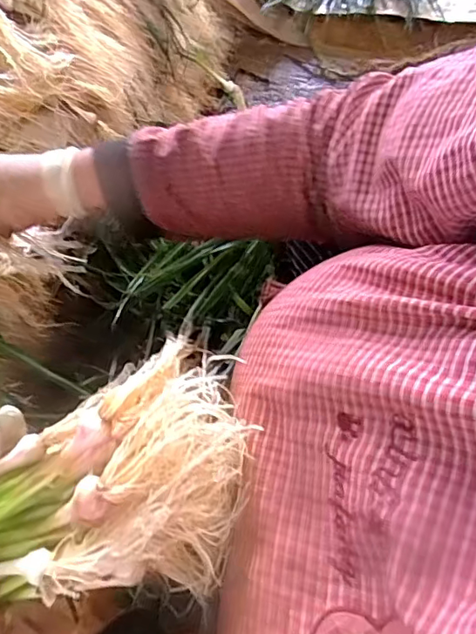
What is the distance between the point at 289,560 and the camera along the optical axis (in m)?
0.262

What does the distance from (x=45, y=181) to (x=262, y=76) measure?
37.35 inches

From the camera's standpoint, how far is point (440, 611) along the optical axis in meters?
0.208

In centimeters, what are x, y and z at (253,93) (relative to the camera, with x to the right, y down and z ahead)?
(2.9, -51.9, 114.4)

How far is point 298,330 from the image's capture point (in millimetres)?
310

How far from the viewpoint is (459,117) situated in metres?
0.253

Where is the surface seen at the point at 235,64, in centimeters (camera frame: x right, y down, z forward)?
(-1.1, -60.0, 116.4)

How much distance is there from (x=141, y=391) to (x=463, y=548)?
0.558ft

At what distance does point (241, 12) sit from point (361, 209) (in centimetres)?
106.2

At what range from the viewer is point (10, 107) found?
57.1 centimetres

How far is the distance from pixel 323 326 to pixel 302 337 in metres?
0.014

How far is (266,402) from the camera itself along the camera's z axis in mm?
303

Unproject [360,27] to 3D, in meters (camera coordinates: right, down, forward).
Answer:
(0.288, -0.708, 1.204)

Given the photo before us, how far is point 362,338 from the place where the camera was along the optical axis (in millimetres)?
276

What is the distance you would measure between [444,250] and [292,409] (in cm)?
11.5

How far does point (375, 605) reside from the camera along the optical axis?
0.241 m

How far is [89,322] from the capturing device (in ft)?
2.397
